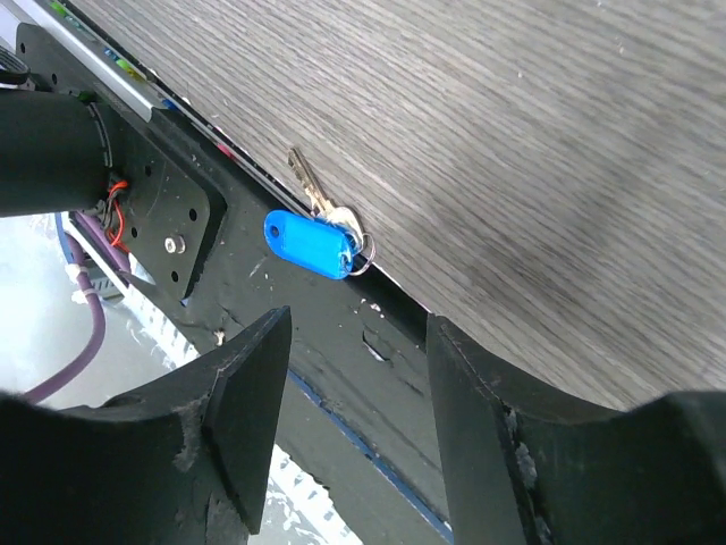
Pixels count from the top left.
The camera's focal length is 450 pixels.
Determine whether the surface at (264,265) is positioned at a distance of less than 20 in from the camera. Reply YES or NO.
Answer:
YES
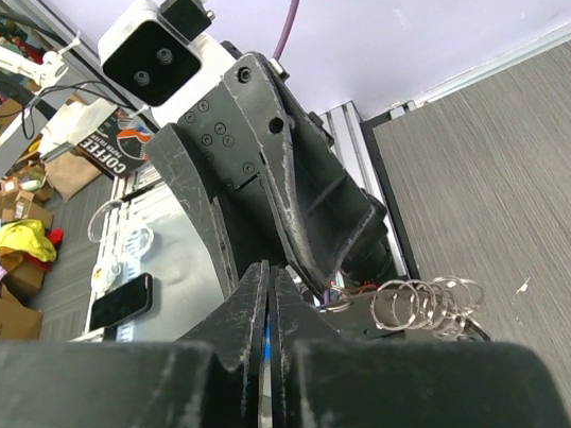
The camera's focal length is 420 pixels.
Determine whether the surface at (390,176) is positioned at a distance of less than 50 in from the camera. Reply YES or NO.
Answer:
YES
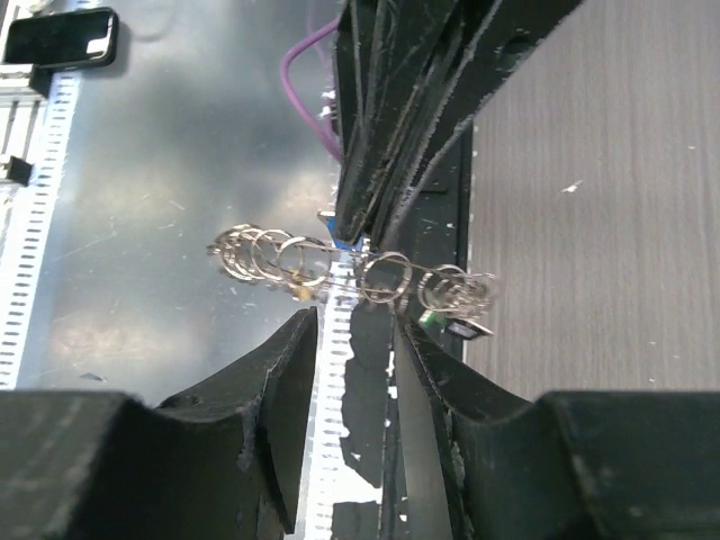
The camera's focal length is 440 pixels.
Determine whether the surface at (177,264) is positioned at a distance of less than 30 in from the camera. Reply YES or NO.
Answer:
YES
